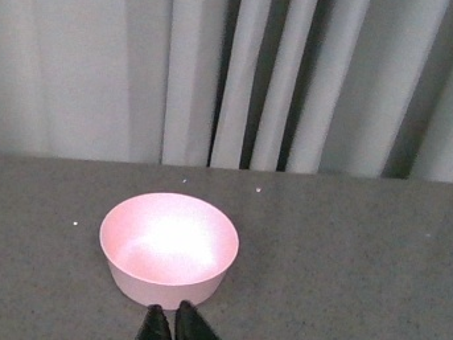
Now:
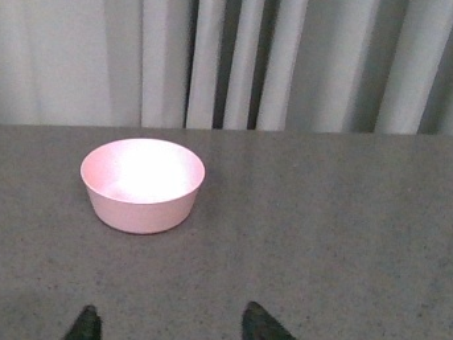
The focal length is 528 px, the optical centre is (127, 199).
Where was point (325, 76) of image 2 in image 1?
[367, 116]
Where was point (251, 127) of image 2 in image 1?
[281, 168]
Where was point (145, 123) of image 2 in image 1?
[166, 159]
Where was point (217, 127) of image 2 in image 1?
[244, 167]
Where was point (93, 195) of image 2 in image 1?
[112, 267]
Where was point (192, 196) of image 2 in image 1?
[223, 273]
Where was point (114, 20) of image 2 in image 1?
[138, 51]
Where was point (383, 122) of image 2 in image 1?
[425, 166]
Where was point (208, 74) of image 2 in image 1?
[238, 112]
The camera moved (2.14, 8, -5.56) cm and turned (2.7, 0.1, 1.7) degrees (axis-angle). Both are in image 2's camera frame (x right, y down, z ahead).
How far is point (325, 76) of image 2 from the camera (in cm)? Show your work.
Match in image 1: (367, 116)
Lens distortion: small
Corrected for the turn = (367, 116) rotated by (-2.7, -0.1, -1.7) degrees = (362, 134)
Shift in y = 134 − 76 = 58 px
Pixels from centre = 134 − 199 = -65 px
Depth = (focal length × move down − pixels from centre × move ahead) ÷ shift = (528 × 8 − (-65) × (-5.56)) ÷ 58 = (4224 − 361.4) ÷ 58 = 3862.6 ÷ 58 = 66.6 cm
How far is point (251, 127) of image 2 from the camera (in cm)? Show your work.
Match in image 1: (281, 168)
Lens distortion: small
Corrected for the turn = (281, 168) rotated by (-2.7, -0.1, -1.7) degrees = (279, 188)
Shift in y = 188 − 127 = 61 px
Pixels from centre = 188 − 199 = -11 px
Depth = (focal length × move down − pixels from centre × move ahead) ÷ shift = (528 × 8 − (-11) × (-5.56)) ÷ 61 = (4224 − 61.16) ÷ 61 = 4162.84 ÷ 61 = 68.2 cm
